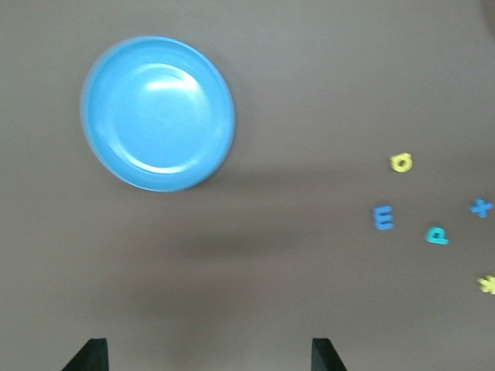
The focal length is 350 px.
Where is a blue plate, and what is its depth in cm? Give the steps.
Location: (159, 114)
Edge pixels: (101, 57), (214, 171)
Size in pixels = √((214 − 101)² + (171 − 57)²) = 161 px
Real size ≈ 20.2 cm
Distance = focal length × real size ÷ size in pixels = 350 × 20.2 ÷ 161 = 43.9 cm
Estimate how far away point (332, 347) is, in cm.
13.9
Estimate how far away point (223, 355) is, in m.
0.60
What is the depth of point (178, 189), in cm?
48.7
